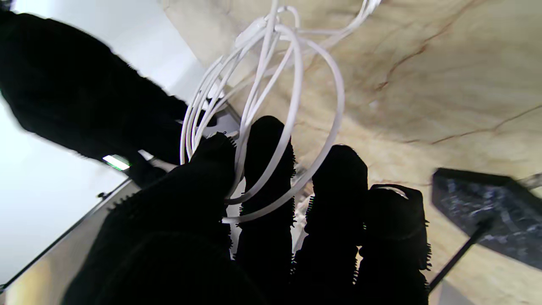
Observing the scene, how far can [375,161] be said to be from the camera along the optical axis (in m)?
0.28

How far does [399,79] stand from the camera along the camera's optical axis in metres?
0.16

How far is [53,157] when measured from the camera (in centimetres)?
114.5

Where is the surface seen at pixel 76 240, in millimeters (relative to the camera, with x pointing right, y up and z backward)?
(-716, -303, -870)

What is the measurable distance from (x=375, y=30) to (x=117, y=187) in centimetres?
101.5

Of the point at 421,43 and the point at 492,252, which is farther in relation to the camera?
the point at 492,252

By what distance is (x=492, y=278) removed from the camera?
254mm

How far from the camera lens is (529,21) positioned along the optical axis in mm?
89

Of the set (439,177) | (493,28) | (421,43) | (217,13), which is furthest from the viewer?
(217,13)

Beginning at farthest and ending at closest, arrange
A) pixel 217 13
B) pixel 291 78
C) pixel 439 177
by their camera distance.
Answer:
pixel 217 13, pixel 291 78, pixel 439 177

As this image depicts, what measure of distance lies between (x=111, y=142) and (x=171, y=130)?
0.05 m

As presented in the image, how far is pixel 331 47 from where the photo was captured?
194 mm

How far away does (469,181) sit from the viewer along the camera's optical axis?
6.31 inches

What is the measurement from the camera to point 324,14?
17.3cm

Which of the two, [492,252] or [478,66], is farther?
[492,252]

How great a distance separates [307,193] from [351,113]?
1.339 ft

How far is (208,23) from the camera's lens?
394mm

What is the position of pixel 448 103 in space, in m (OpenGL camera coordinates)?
(0.116, 0.036, -0.145)

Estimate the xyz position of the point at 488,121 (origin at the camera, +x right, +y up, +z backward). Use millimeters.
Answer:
(129, 23, -132)

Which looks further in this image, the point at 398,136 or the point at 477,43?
the point at 398,136

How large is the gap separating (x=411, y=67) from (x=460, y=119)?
45 millimetres

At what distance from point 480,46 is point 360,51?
75 mm

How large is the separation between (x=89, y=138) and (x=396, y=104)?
0.784 feet
